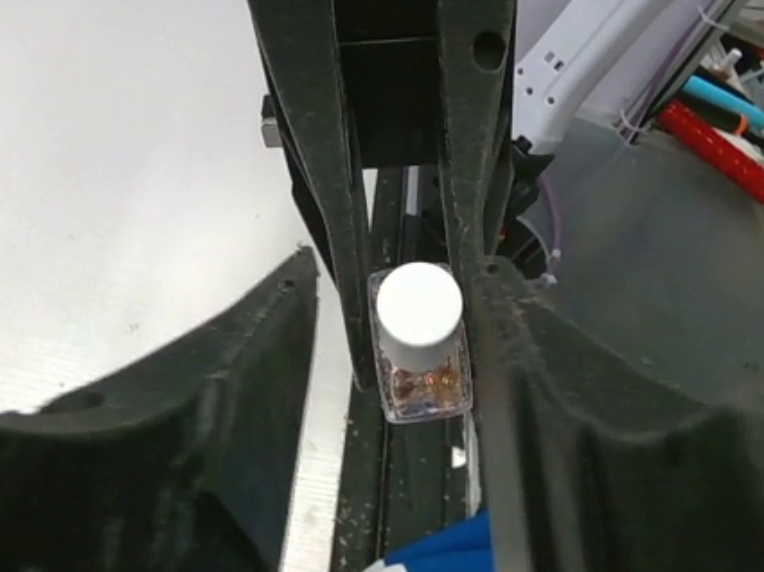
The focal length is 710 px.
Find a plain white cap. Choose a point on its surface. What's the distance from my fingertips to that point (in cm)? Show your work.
Where the fingertips would meet: pixel (398, 274), depth: about 14.9 cm
Plain white cap: pixel (417, 297), depth: about 12.5 cm
Ahead = object depth - fingertip depth = 12.5 - 14.9 = -2.4 cm
Right of the fingertips: about 0.4 cm
Down from the fingertips: about 0.1 cm
Total distance = sqrt(ahead^2 + right^2 + down^2) = sqrt((-2.4)^2 + 0.4^2 + 0.1^2) = 2.4 cm
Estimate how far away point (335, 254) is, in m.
0.171
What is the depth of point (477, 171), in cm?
17.1
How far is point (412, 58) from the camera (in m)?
0.199
